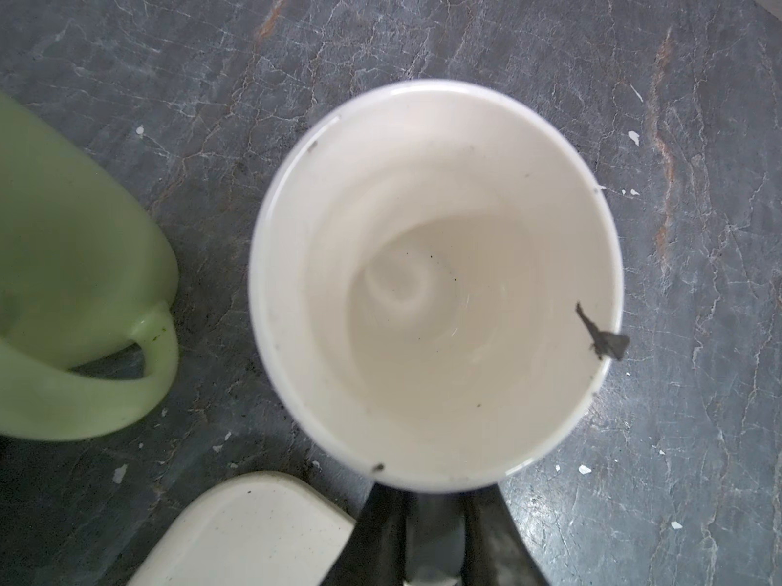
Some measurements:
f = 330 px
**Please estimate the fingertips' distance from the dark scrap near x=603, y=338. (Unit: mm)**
58 millimetres

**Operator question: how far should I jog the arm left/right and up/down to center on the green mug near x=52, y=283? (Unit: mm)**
98 millimetres left; 48 millimetres up

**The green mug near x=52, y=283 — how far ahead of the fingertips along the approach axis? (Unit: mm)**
15 millimetres

